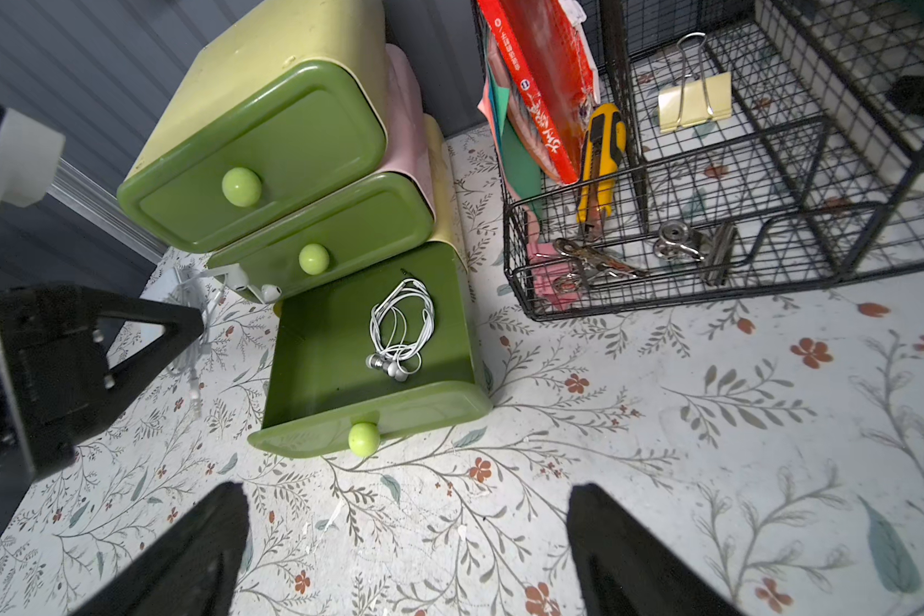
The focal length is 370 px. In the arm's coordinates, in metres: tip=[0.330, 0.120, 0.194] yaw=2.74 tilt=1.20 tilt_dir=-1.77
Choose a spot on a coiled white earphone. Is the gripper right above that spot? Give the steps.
Coiled white earphone: at (392, 353)
Spot straight below the gripper: (554, 570)
Error right in the picture ≈ -0.109 m
Error up in the picture ≈ 0.156 m
Picture right, in the arm's axes = (cos(yaw), sin(yaw)) = (cos(2.74), sin(2.74)) = (-0.920, 0.391)
Picture up, in the arm's axes = (-sin(yaw), cos(yaw)) = (-0.391, -0.920)
Move = error right × picture right + error up × picture up = -0.109 × (-0.920, 0.391) + 0.156 × (-0.391, -0.920) = (0.039, -0.186) m
Target = tip + move = (0.330, 0.120) + (0.039, -0.186) = (0.369, -0.066) m
Distance to move = √(0.039² + (-0.186)²) = 0.190 m
Lined up (within 0.02 m)? 0.190 ≥ 0.02, so no
